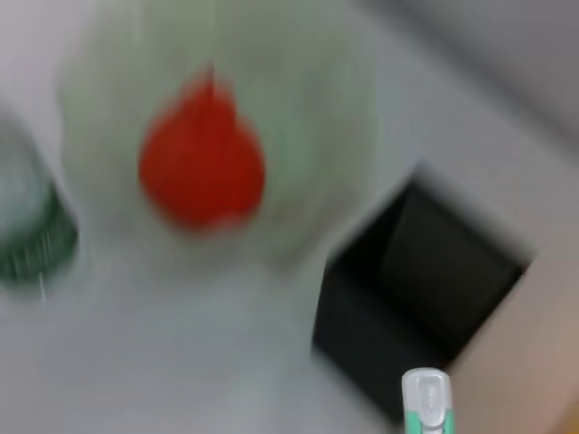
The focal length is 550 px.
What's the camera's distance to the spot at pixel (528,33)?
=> The spot at pixel (528,33) sits about 43.9 cm away.
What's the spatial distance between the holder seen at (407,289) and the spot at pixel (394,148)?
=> Looks like 12.3 cm.
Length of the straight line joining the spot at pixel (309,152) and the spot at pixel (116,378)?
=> roughly 20.0 cm
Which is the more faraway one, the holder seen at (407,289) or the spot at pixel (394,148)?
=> The spot at pixel (394,148) is farther.
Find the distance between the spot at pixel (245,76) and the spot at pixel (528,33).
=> About 22.7 cm.
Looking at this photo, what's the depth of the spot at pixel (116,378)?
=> Its depth is about 33.5 cm.
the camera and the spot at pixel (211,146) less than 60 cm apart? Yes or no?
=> yes
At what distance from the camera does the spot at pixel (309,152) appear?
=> Its depth is about 40.2 cm.
